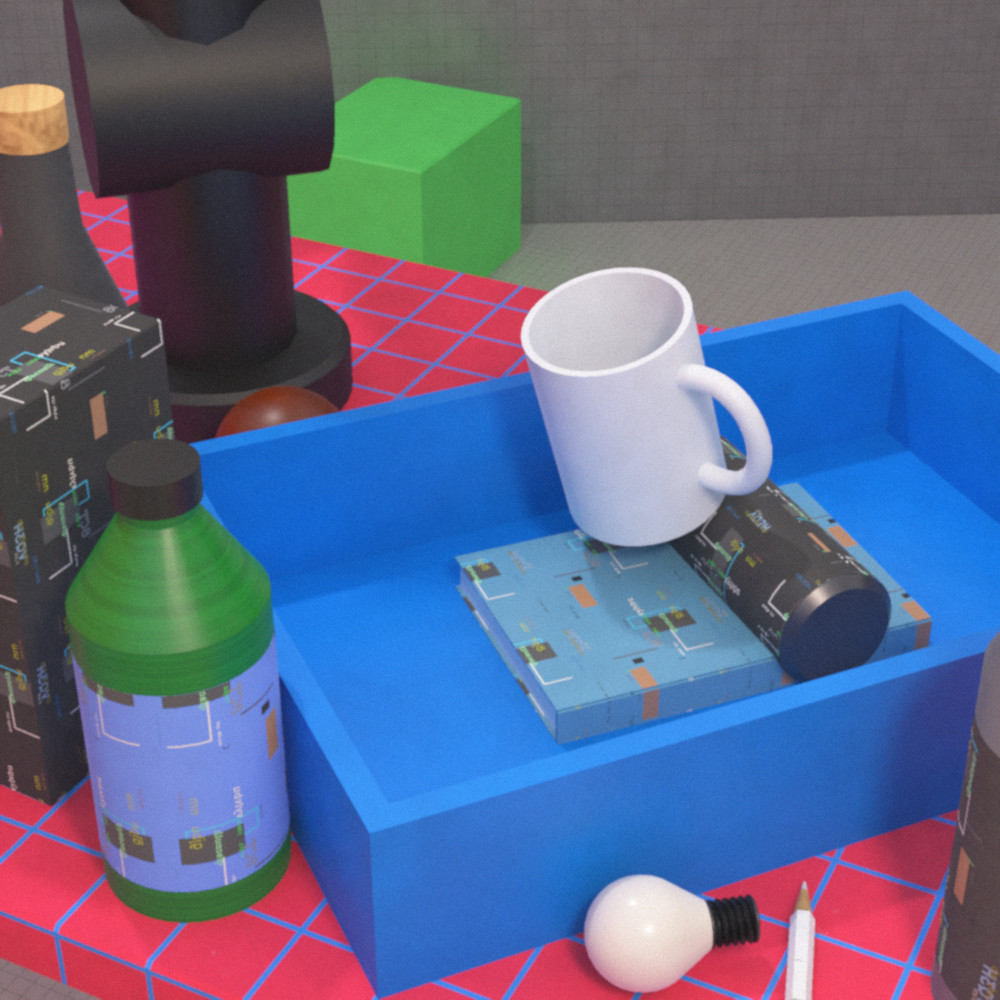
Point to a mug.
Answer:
[638,412]

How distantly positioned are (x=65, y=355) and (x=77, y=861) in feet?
0.612

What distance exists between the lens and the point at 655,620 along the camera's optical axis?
0.801 m

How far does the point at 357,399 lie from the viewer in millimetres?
1002

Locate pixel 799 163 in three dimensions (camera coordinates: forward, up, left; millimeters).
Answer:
(3287, 578, -515)

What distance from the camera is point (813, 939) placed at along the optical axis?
0.666m

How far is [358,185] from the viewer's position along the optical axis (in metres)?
2.896

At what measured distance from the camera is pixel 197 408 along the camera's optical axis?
93.4cm

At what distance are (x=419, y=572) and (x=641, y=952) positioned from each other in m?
0.272

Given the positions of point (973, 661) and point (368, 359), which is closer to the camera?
point (973, 661)

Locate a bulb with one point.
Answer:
(661, 930)

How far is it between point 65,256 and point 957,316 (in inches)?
96.39

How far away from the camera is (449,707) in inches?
30.65

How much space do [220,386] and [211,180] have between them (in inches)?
4.05

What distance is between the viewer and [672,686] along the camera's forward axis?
0.766m

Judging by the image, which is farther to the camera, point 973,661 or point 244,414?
point 244,414

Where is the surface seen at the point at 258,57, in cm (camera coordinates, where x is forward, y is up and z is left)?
(87.1, 20.2, 11.0)

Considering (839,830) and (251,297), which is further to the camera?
(251,297)

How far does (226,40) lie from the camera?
86.9 centimetres
